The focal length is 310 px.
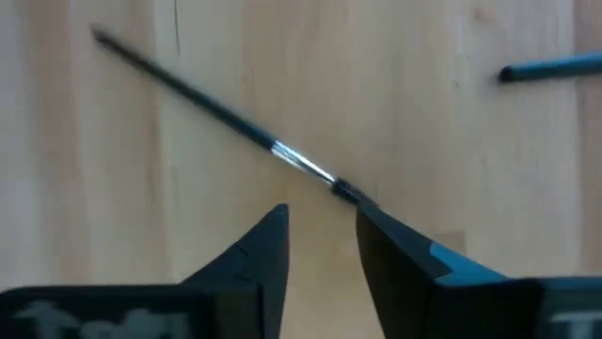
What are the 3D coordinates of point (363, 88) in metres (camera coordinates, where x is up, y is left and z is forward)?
(0.033, -0.027, 0.129)

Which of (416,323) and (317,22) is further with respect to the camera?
(317,22)

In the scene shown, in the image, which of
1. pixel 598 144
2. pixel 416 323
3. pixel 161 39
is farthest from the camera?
pixel 161 39

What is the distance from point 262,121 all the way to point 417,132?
0.216 feet

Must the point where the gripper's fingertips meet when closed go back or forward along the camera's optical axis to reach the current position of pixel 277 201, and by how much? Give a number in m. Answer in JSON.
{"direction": "forward", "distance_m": 0.027}

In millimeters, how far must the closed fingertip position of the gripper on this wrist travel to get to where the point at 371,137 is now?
42

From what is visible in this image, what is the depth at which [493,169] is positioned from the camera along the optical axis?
0.12 metres

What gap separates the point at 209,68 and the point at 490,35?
0.390ft

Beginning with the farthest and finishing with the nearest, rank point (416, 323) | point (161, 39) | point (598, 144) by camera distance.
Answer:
point (161, 39), point (598, 144), point (416, 323)

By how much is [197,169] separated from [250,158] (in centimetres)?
2.6

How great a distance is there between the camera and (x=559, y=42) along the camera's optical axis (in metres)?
0.12

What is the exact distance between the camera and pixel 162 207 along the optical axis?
0.14m

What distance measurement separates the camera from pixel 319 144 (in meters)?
0.13

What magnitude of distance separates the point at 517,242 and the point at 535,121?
0.161ft

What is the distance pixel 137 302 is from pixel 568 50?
0.16 metres

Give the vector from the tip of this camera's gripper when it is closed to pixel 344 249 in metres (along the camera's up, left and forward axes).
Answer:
(-0.017, -0.009, 0.024)

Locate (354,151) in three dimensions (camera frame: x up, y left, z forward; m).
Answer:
(0.007, -0.023, 0.131)

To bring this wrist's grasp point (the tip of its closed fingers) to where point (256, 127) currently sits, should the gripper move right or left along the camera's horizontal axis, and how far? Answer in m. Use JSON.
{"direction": "left", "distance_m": 0.029}

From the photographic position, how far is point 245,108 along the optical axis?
0.447 feet

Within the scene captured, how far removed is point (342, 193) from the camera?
13.0 cm

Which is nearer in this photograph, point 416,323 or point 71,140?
point 416,323

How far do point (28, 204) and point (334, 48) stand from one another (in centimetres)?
16.9

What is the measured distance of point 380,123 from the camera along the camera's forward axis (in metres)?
0.13

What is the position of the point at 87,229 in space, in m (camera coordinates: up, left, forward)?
(-0.031, 0.105, 0.150)

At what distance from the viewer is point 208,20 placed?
138mm

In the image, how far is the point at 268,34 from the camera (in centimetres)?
13.4
